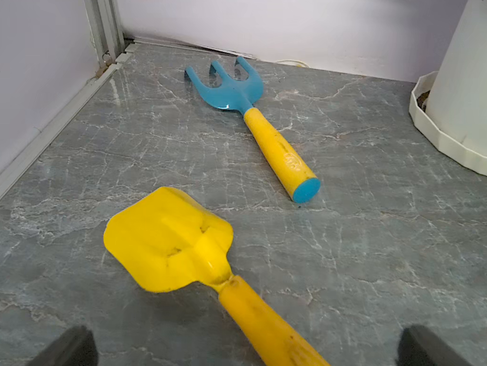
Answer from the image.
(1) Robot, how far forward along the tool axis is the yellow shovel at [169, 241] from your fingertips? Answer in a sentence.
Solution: The yellow shovel at [169, 241] lies ahead of the gripper tips, along the gripper axis, by 3.7 inches.
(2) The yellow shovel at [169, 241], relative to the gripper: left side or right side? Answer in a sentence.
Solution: The lateral correction needed for the yellow shovel at [169, 241] is to the left.
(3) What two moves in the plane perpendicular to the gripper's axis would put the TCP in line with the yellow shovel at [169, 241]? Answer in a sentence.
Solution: The alignment correction needed for the yellow shovel at [169, 241] in the end effector's frame is 1.8 inches to the left and 1.7 inches down.
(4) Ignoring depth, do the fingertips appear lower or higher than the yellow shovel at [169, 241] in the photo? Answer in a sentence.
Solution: In the photo, the fingertips appear lower than the yellow shovel at [169, 241].
